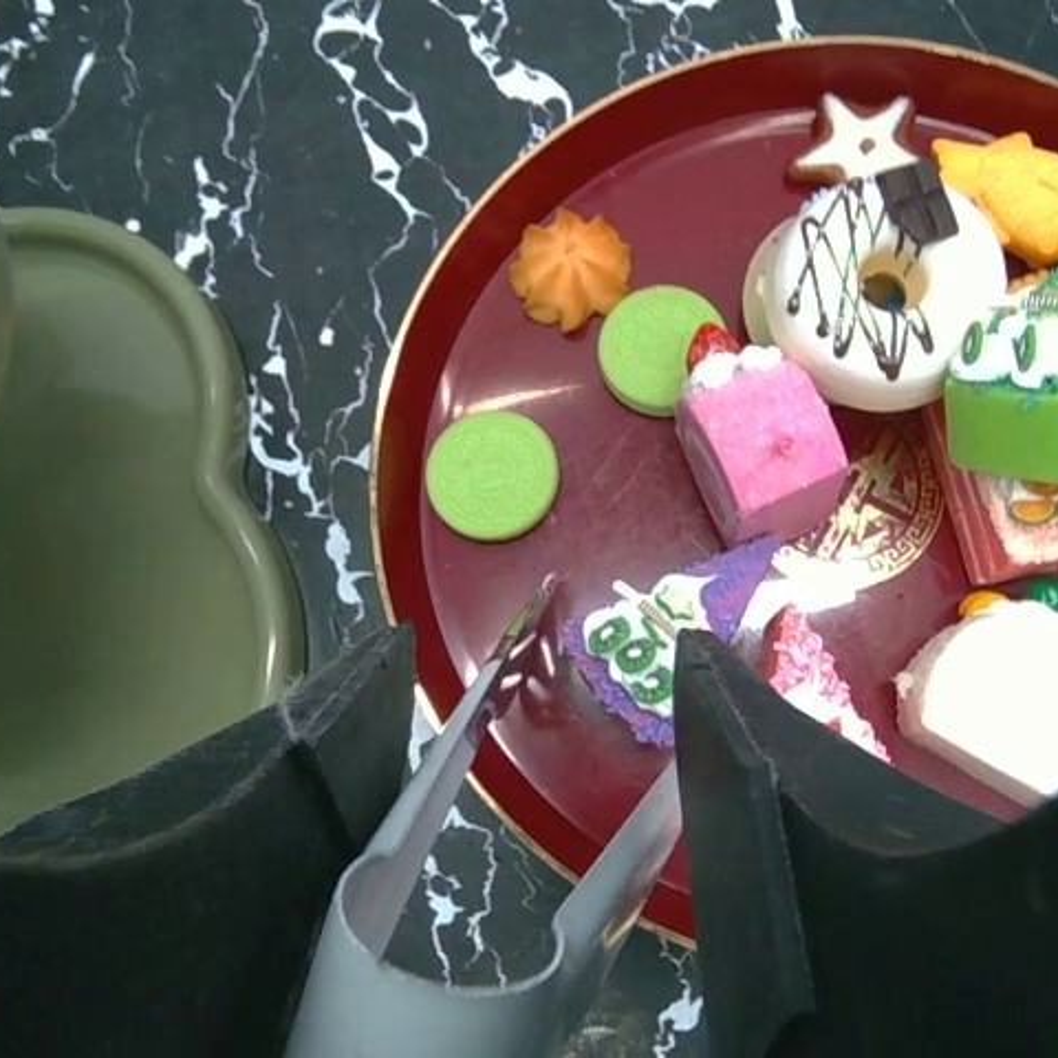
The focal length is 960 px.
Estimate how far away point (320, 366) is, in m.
0.341
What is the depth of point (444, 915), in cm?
30.2
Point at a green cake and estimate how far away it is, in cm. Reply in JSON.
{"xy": [1050, 384], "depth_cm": 23.8}
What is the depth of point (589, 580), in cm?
31.7
